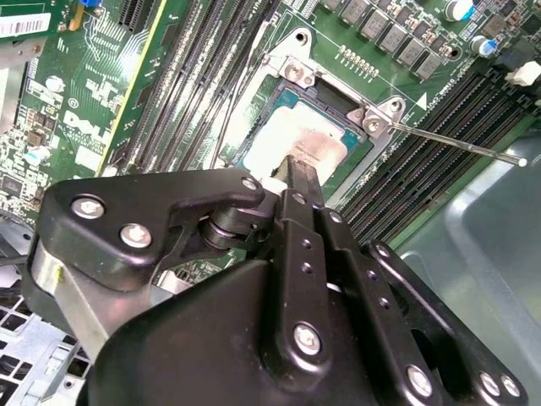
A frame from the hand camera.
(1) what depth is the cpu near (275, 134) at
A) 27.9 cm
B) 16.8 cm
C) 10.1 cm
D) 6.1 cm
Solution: B
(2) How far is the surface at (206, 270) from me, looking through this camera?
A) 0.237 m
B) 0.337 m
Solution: A
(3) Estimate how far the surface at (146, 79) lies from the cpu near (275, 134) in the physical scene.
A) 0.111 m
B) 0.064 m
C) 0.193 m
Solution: B
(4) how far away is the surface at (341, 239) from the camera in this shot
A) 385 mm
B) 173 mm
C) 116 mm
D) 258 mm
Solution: C
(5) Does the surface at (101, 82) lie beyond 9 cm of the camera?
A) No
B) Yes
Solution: B
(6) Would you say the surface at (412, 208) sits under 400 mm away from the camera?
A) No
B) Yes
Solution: B
